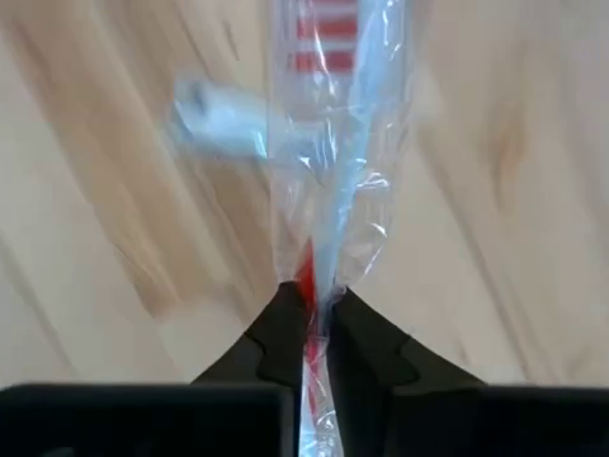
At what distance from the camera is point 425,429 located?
49 mm

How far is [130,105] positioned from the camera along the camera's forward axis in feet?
0.614

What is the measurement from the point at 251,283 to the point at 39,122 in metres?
0.124

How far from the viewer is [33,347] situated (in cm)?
18.6

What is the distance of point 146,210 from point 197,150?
0.037m

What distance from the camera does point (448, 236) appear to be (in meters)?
0.211

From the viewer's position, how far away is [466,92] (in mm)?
209

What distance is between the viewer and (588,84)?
217 mm

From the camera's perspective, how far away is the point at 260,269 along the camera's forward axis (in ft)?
0.654

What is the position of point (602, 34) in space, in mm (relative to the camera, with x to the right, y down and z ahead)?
(148, -97, 217)

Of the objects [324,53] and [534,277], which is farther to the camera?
[534,277]

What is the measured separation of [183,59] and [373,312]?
6.21 inches

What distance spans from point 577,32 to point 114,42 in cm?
22.6

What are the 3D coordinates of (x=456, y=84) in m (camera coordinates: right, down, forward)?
(0.074, -0.071, 0.208)

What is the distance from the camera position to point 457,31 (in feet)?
0.677

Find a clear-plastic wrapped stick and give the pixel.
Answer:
(329, 152)

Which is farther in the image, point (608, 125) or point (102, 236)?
point (608, 125)
